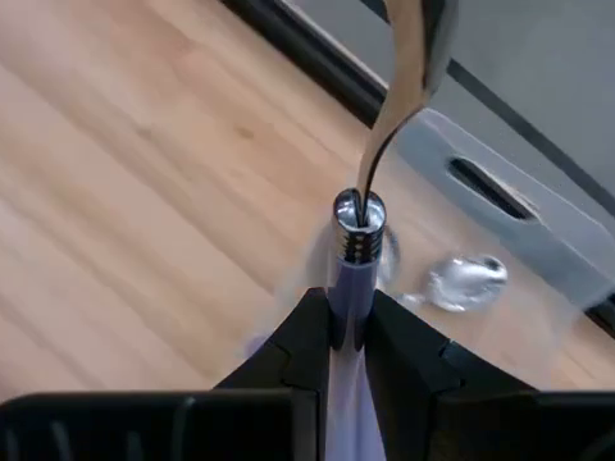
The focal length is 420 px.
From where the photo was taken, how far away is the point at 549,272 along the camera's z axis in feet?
0.929

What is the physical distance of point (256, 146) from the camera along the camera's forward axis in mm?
267

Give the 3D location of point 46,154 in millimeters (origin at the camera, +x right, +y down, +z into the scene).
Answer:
(-148, -43, 236)

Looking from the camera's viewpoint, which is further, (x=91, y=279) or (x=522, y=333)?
(x=522, y=333)

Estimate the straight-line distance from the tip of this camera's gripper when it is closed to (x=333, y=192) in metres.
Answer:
0.166

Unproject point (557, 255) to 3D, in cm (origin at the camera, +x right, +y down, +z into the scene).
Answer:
(17.7, 1.8, 28.9)

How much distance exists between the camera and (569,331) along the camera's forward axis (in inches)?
10.77

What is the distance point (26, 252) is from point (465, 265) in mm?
255

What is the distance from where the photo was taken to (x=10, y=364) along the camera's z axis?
0.665 ft

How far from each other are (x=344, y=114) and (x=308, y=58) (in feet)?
0.146

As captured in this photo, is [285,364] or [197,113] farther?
[197,113]

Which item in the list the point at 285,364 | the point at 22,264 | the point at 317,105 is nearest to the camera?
the point at 285,364

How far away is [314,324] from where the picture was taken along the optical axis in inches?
3.23

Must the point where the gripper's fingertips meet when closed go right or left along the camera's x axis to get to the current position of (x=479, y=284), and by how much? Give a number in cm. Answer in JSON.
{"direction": "right", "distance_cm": 9.8}

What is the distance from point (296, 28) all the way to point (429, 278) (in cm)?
18.8

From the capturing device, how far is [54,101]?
24.6 cm

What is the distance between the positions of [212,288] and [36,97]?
15.3cm

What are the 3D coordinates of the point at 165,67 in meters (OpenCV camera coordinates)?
(-0.091, -0.106, 0.269)

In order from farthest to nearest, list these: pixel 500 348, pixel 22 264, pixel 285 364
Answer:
1. pixel 500 348
2. pixel 22 264
3. pixel 285 364

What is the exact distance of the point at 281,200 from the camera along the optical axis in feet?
0.851

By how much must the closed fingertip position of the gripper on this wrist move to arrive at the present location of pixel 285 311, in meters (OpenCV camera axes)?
(-0.025, 0.027, 0.130)

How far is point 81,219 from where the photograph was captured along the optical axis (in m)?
0.230

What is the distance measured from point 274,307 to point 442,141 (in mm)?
164

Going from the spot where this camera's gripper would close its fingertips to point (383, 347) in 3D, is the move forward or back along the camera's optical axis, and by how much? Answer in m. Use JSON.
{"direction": "back", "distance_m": 0.025}

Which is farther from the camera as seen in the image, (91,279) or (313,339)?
(91,279)

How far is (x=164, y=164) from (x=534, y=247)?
253 mm

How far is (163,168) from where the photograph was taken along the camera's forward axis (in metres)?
0.249
